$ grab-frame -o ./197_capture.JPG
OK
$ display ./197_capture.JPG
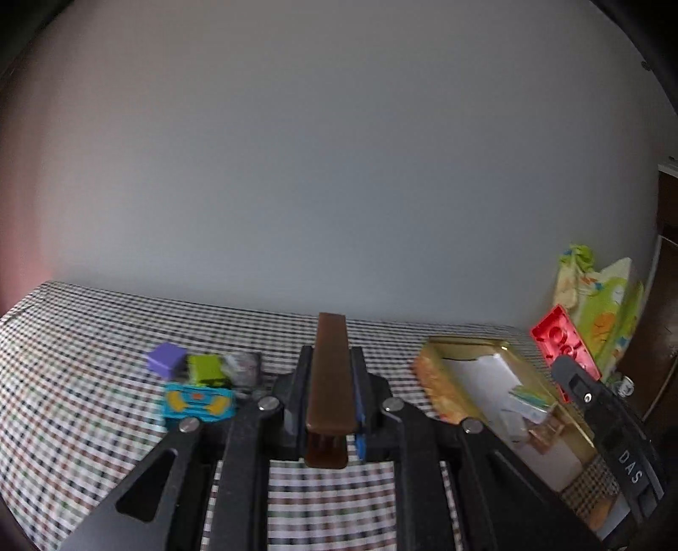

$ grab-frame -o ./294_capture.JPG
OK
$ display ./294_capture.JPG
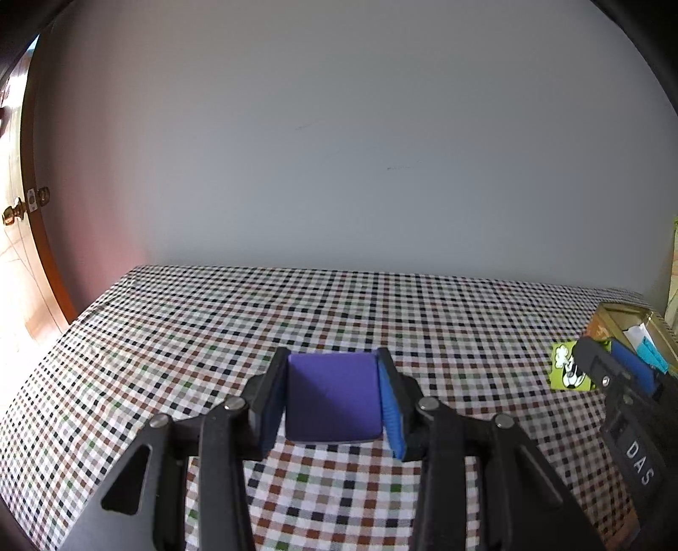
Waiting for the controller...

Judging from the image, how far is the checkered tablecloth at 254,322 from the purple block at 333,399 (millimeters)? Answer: 375
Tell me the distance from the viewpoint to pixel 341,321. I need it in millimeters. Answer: 450
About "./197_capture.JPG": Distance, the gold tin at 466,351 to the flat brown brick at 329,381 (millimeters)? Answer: 395
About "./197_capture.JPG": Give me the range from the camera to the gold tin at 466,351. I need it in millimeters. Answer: 404
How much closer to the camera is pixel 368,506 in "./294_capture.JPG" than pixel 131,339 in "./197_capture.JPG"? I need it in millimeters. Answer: 76
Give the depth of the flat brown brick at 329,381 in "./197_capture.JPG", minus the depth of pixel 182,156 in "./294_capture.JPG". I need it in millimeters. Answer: -418
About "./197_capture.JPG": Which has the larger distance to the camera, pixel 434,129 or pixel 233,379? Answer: pixel 434,129
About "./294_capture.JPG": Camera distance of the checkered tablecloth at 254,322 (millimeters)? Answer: 451
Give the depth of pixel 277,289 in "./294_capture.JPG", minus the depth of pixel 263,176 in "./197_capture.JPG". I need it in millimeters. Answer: 175
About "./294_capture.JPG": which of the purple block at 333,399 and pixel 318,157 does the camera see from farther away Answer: pixel 318,157
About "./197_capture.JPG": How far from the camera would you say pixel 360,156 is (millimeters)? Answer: 384
